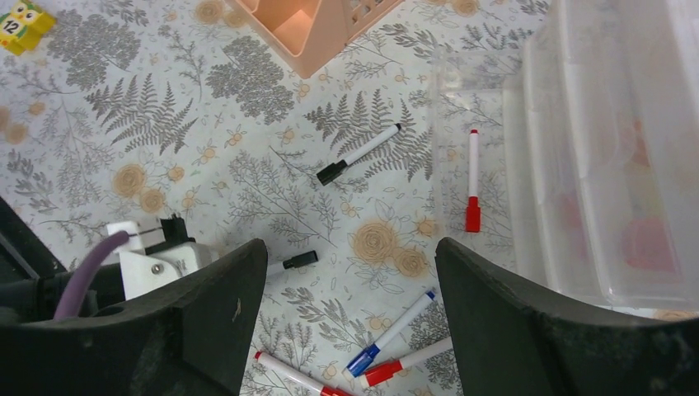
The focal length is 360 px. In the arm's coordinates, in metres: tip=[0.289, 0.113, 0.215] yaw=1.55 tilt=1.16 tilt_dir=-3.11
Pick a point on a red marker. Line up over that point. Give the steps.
Red marker: at (471, 209)
Spot straight below the gripper: (377, 279)
Error right in the image ≈ 0.092 m
Error up in the image ≈ 0.063 m
Image right, in the arm's axes = (cos(yaw), sin(yaw)) = (cos(1.55), sin(1.55)) = (0.021, 1.000)
Image up, in the arm's axes = (-sin(yaw), cos(yaw)) = (-1.000, 0.021)
Move = error right × image right + error up × image up = 0.092 × (0.021, 1.000) + 0.063 × (-1.000, 0.021) = (-0.061, 0.093) m
Target = tip + move = (0.289, 0.113) + (-0.061, 0.093) = (0.228, 0.206) m
Distance to move = √((-0.061)² + 0.093²) = 0.111 m
Already lined up (within 0.02 m)? 0.111 ≥ 0.02, so no
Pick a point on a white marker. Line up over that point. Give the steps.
White marker: at (335, 168)
Spot straight below the gripper: (377, 279)
Error right in the image ≈ -0.040 m
Error up in the image ≈ 0.113 m
Image right, in the arm's axes = (cos(yaw), sin(yaw)) = (cos(1.55), sin(1.55)) = (0.021, 1.000)
Image up, in the arm's axes = (-sin(yaw), cos(yaw)) = (-1.000, 0.021)
Move = error right × image right + error up × image up = -0.040 × (0.021, 1.000) + 0.113 × (-1.000, 0.021) = (-0.114, -0.038) m
Target = tip + move = (0.289, 0.113) + (-0.114, -0.038) = (0.175, 0.075) m
Distance to move = √((-0.114)² + (-0.038)²) = 0.120 m
Already lined up (within 0.02 m)? 0.120 ≥ 0.02, so no
